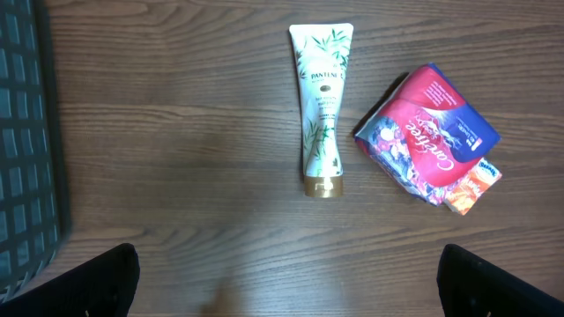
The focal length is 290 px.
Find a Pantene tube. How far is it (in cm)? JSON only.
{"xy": [320, 40], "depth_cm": 34.5}
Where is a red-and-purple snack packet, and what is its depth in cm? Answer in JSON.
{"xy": [427, 136], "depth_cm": 32.4}
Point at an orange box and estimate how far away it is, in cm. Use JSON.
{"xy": [485, 174], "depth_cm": 35.7}
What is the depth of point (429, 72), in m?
0.332
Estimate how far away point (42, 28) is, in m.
0.338
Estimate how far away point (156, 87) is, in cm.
35.9
